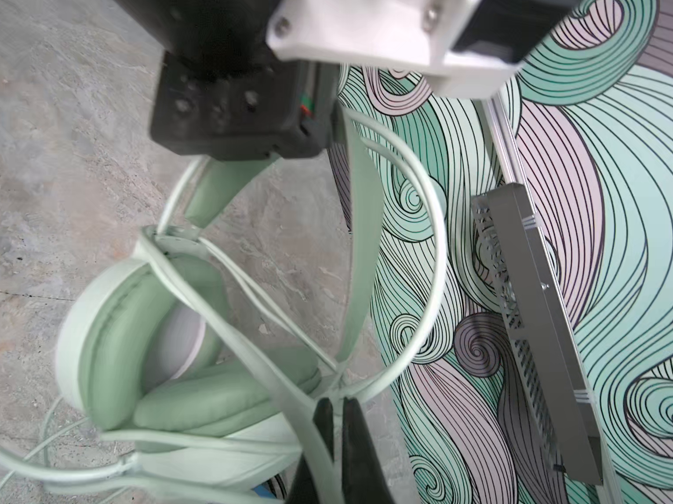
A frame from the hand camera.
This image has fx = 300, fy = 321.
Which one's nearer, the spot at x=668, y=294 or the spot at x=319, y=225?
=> That would be the spot at x=668, y=294.
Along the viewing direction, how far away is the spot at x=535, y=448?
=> Estimated at 0.582 m.
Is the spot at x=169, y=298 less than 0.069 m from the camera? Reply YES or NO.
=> NO
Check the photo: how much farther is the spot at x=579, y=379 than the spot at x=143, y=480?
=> I'd say 0.337 m.
